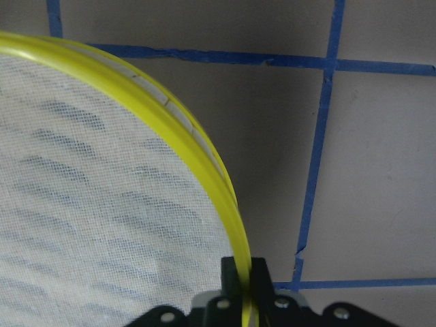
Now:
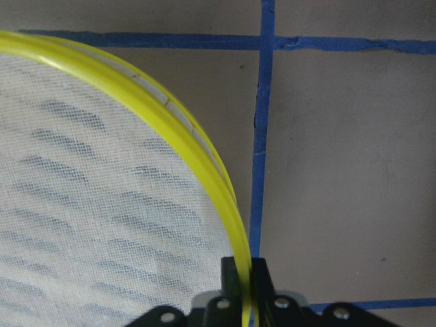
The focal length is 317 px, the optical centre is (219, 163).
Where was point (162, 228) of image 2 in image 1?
moved
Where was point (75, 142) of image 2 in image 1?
moved
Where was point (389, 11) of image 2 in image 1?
[166, 22]
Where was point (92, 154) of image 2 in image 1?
moved
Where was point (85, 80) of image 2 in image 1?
moved
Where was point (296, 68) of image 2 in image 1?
hidden
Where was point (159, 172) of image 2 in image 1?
moved
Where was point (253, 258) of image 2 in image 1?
on the gripper
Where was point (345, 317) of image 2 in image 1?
on the gripper
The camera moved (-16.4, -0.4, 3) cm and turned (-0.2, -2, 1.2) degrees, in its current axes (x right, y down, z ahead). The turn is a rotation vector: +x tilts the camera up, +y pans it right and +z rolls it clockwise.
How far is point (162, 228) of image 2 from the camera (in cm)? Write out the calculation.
Same point in image 1: it moved, so can't triangulate
Depth ≈ 16.0 cm
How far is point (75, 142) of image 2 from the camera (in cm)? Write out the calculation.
Same point in image 1: it moved, so can't triangulate
Depth ≈ 14.8 cm
